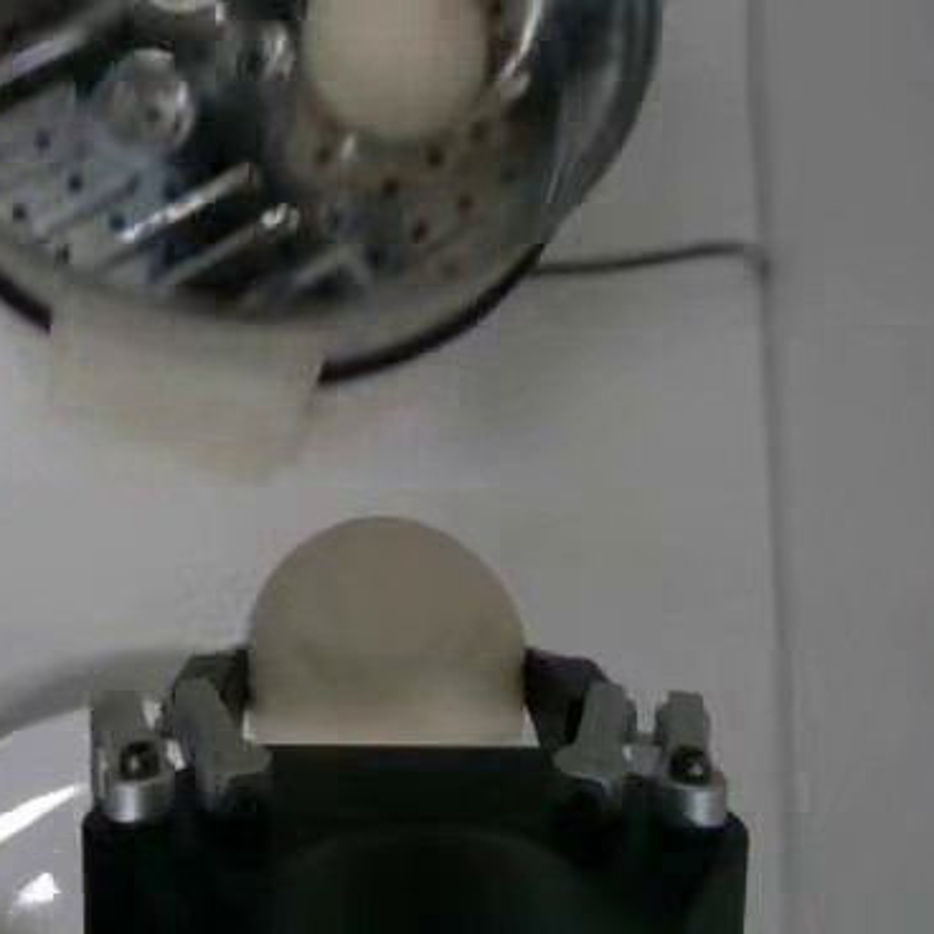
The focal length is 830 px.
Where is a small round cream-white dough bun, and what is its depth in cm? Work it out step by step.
Pixel: (397, 54)
Edge pixels: (305, 71), (486, 71)
Apparent size = 486 - 305 = 181 px
Physical size ≈ 7.3 cm
Distance from the camera = focal length × physical size / apparent size = 830 × 7.3 / 181 = 33.5 cm
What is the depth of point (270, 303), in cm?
32.8
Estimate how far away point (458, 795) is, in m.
0.154
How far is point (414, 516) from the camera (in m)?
0.472
